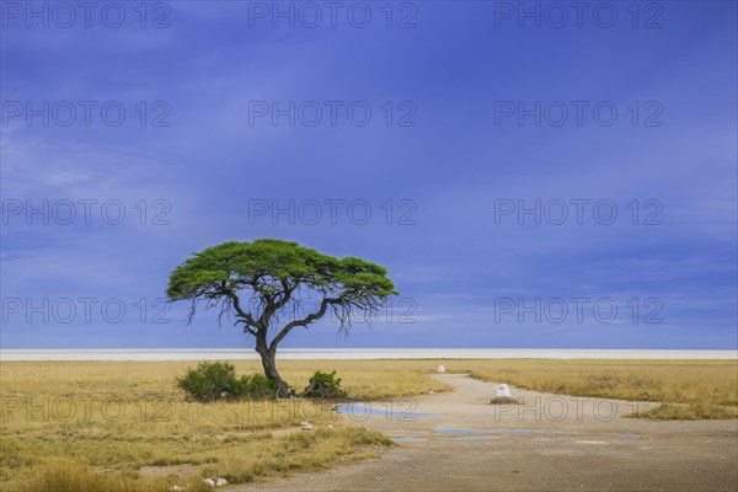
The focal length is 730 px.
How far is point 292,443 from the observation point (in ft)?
59.8

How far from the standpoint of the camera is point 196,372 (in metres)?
34.9

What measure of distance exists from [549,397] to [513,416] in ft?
34.9

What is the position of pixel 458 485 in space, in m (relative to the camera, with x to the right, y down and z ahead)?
(1.67, 4.49, 13.64)

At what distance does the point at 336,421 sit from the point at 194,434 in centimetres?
574

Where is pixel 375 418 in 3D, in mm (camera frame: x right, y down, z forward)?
(250, 6393, 26875)

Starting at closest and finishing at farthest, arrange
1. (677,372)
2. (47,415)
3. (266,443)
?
(266,443)
(47,415)
(677,372)

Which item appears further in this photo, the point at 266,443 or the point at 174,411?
the point at 174,411

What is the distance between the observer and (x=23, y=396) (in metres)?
36.6

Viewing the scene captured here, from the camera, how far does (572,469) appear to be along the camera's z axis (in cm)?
1555

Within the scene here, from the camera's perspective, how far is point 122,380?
5256cm

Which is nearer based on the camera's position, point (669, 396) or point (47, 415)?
point (47, 415)

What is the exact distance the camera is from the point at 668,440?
2061 cm

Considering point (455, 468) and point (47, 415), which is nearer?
point (455, 468)

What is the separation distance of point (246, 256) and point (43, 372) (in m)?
39.4

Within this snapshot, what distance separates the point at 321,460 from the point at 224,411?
11.1 meters

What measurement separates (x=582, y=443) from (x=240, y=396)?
59.6 ft

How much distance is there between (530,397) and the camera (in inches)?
1499

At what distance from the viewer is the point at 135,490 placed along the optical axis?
1223cm

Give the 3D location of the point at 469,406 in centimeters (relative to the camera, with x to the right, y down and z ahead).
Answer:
(446, 714, 3231)

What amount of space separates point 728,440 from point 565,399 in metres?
16.5

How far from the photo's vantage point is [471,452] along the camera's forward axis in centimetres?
1803

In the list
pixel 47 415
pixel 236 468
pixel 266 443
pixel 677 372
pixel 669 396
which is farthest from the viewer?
pixel 677 372
